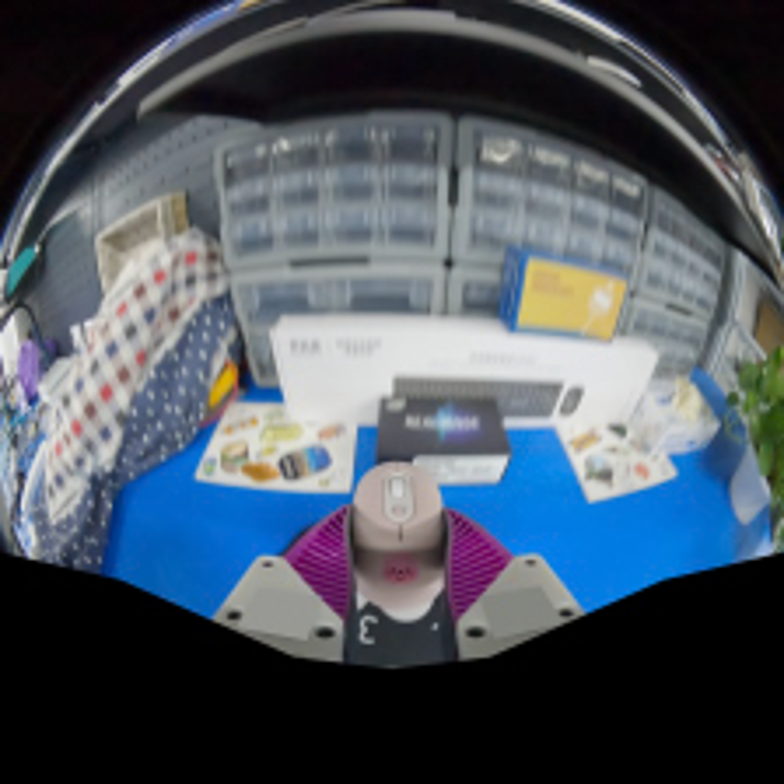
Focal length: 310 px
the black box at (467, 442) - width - 9.4 centimeters
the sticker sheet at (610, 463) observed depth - 34.0 centimeters
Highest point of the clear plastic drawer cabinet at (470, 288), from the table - 19.7 centimeters
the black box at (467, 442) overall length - 14.1 centimeters
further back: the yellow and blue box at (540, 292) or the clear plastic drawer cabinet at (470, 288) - the clear plastic drawer cabinet
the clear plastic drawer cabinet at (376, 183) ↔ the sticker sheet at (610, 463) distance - 46.8 centimeters
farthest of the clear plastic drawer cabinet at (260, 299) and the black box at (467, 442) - the clear plastic drawer cabinet
